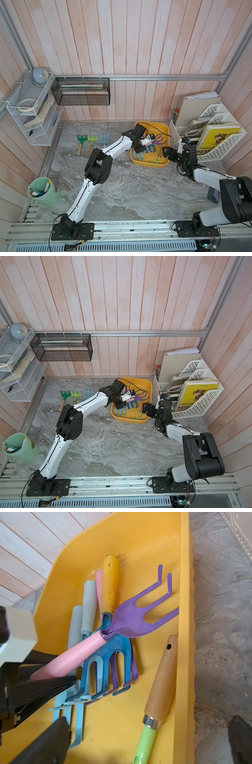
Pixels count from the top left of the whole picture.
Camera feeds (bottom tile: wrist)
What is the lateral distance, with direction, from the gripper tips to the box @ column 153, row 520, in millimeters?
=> 2 mm to the right, more or less.
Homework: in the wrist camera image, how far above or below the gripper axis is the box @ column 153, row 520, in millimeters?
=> I'd say 103 mm up.
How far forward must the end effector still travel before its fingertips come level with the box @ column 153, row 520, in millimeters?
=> Looks like 235 mm.
